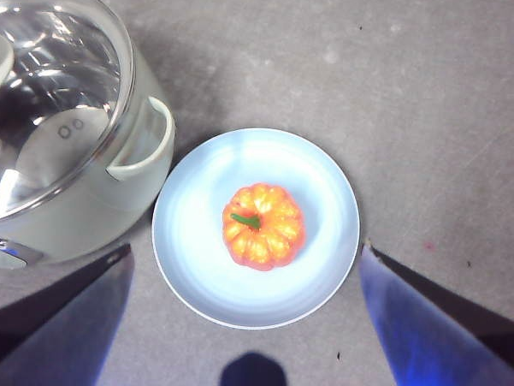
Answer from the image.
Sweeping your eyes across from the right edge, would the lid be seen before or after the midpoint?
=> After.
Is it true that the lid is anywhere but the left half of the image?
=> No.
